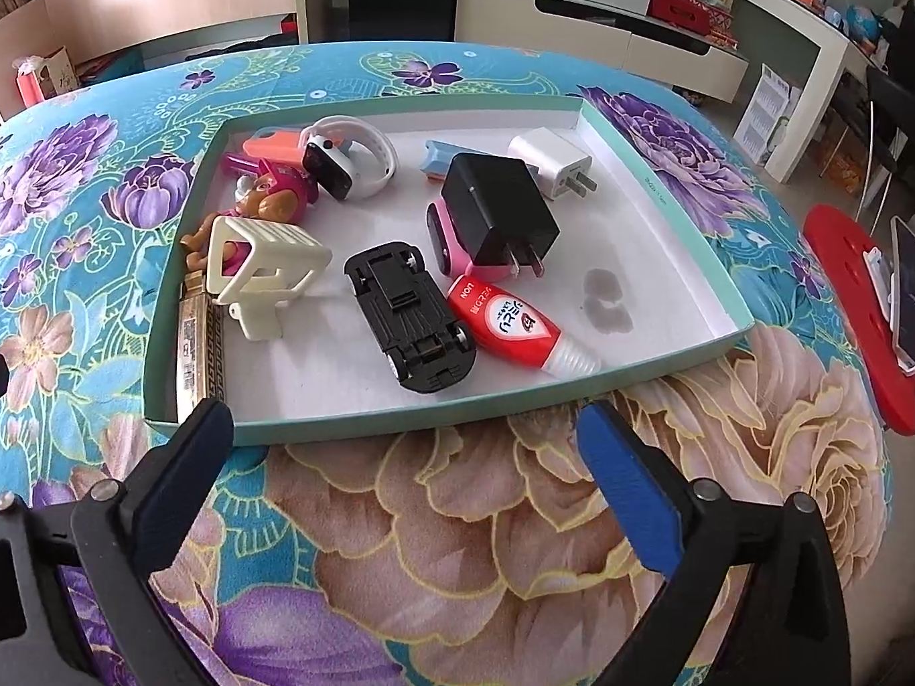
Question: A scanner reads this picture one horizontal line at a time, beginning with the bottom line. Which of the red tube or the white charger does it reach first?
a. the white charger
b. the red tube
Answer: b

Question: If a scanner read this picture from top to bottom, which of the black toy car or the white charger would get scanned last?
a. the white charger
b. the black toy car
Answer: b

